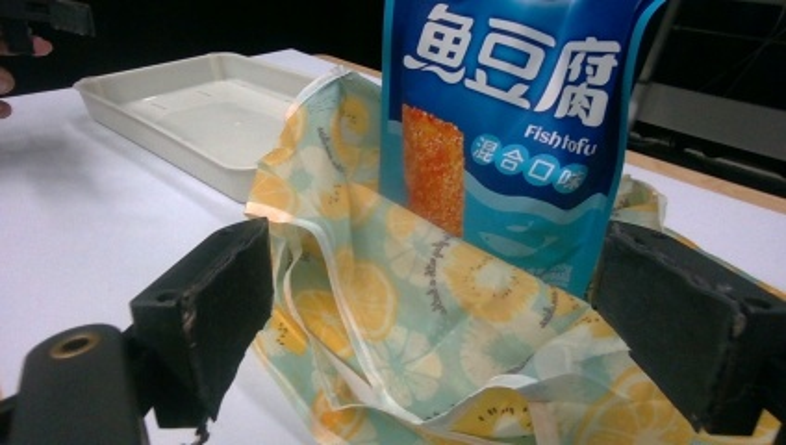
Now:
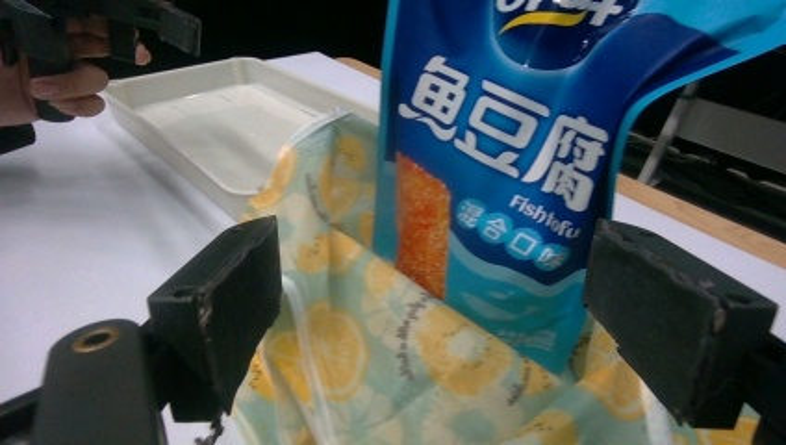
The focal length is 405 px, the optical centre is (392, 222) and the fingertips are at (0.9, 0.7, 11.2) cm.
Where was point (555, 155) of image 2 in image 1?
[566, 81]
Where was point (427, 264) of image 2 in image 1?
[442, 211]
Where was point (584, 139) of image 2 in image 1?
[595, 56]
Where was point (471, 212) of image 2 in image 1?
[487, 147]
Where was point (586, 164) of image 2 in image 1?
[599, 78]
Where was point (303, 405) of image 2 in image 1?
[333, 355]
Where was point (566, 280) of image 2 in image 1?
[583, 205]
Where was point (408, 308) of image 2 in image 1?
[433, 247]
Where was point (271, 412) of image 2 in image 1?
[303, 363]
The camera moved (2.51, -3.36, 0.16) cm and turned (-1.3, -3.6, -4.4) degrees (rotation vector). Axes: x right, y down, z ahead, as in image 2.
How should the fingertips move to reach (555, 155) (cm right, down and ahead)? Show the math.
In image 1: (566, 81)
Lens distortion: small
Corrected for the turn = (566, 81) rotated by (1.3, 3.6, 4.4) degrees = (610, 81)
Disparity in y = 81 − 155 = -74 px
Pixels from centre = 81 − 222 = -141 px
Depth = (focal length × move down − pixels from centre × move ahead) / disparity = (405 × (-3.36) − (-141) × 0.16) / (-74) = (-1360.8 − (-22.56)) / (-74) = -1338.24 / (-74) = 18.1 cm
Right of the camera = (x − centre x) × depth / focal length = (555 − 392) × 18.1 / 405 = 7.3 cm
Down from the camera = (y − centre y) × depth / focal length = (155 − 222) × 18.1 / 405 = -3.0 cm
Offset = (right, down, depth) − fingertips = (7.3, -3.0, 18.1) − (0.9, 0.7, 11.2) = (6.4, -3.7, 6.9) cm
Between the fingers? no
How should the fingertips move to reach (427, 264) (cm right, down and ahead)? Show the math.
In image 1: (442, 211)
Lens distortion: small
Corrected for the turn = (442, 211) rotated by (1.3, 3.6, 4.4) degrees = (469, 207)
Disparity in y = 207 − 264 = -57 px
Pixels from centre = 207 − 222 = -15 px
Depth = (focal length × move down − pixels from centre × move ahead) / disparity = (405 × (-3.36) − (-15) × 0.16) / (-57) = (-1360.8 − (-2.4)) / (-57) = -1358.4 / (-57) = 23.8 cm
Right of the camera = (x − centre x) × depth / focal length = (427 − 392) × 23.8 / 405 = 2.1 cm
Down from the camera = (y − centre y) × depth / focal length = (264 − 222) × 23.8 / 405 = 2.5 cm
Offset = (right, down, depth) − fingertips = (2.1, 2.5, 23.8) − (0.9, 0.7, 11.2) = (1.2, 1.8, 12.6) cm
Between the fingers? no
